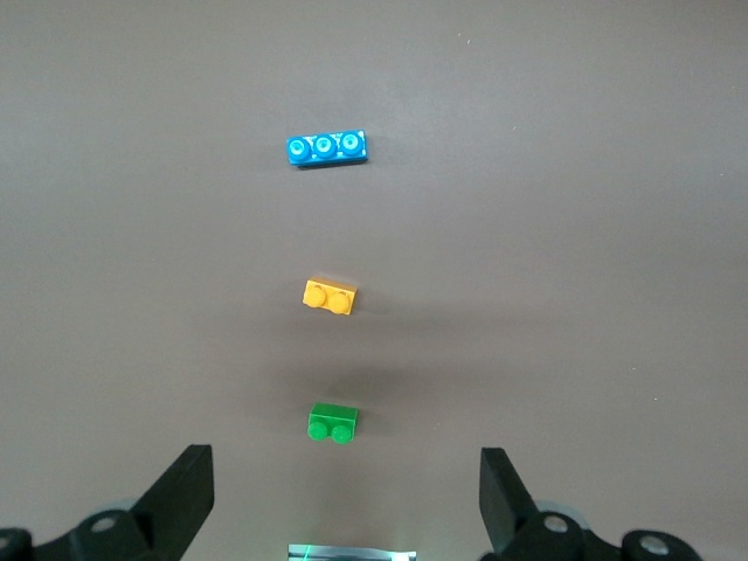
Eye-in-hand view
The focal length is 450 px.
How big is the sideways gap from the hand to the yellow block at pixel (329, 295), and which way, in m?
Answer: I'd say 0.052 m to the left.
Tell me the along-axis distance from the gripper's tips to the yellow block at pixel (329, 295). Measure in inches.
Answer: 16.2 in.
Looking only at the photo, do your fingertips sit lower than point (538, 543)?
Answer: No.
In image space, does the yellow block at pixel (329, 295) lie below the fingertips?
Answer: No.
